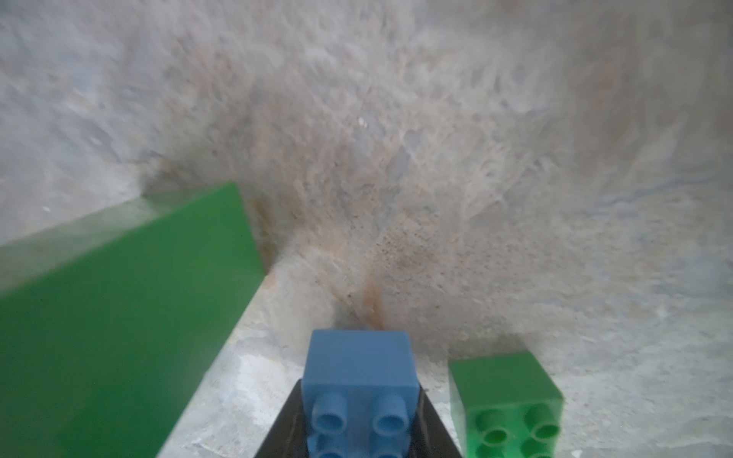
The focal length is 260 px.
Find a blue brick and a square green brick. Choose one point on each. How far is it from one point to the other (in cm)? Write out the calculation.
Blue brick: at (360, 384), depth ≈ 7.1 cm
Square green brick: at (505, 393), depth ≈ 8.8 cm
Offset in the image plane ≈ 5.1 cm
Depth offset = 8.8 - 7.1 = 1.7 cm
Straight-line distance = √(offset in the image plane² + depth offset²) = √(5.1² + 1.7²) = 5.4 cm
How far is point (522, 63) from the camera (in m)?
0.065
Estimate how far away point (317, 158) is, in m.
0.074
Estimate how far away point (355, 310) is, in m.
0.095
